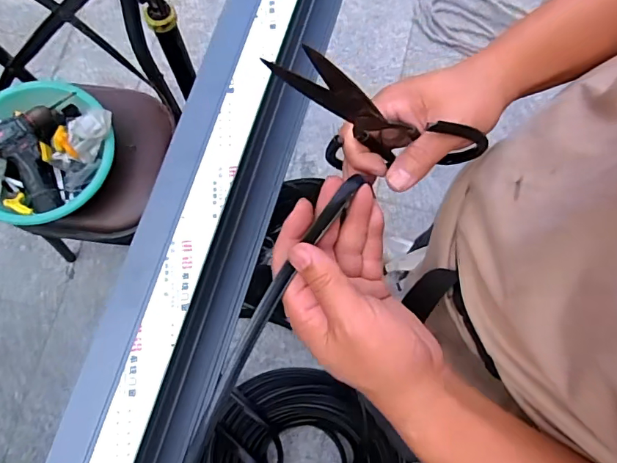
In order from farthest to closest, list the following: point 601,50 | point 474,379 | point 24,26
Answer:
point 24,26 > point 474,379 > point 601,50

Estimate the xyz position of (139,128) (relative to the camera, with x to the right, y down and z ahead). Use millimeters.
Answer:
(-391, -237, 1073)

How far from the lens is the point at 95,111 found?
94.8 centimetres

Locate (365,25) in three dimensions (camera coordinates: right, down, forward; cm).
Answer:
(20.3, -72.6, 162.8)

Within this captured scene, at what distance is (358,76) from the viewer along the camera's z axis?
158.4 cm

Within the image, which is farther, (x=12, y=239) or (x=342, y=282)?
(x=12, y=239)

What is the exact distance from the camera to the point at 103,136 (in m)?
0.952

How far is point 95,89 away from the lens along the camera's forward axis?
1.092 metres

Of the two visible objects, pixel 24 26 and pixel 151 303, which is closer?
pixel 151 303

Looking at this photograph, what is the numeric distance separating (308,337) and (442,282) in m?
0.155

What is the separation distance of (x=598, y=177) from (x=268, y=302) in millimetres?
218

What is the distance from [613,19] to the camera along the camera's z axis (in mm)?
349

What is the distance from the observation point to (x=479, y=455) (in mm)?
301

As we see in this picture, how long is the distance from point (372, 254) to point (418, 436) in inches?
5.10

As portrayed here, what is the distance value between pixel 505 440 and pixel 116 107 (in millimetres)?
1054

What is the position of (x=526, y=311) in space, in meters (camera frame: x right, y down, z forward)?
(0.138, 0.051, 0.291)

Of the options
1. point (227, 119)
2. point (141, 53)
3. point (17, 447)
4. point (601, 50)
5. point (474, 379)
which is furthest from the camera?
point (17, 447)

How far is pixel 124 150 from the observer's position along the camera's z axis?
105.1 cm

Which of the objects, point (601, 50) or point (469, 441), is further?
point (601, 50)

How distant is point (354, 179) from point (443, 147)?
0.073 m

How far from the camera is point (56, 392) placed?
1.363m

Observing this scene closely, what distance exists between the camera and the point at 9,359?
1400 mm

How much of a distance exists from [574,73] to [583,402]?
0.268 m
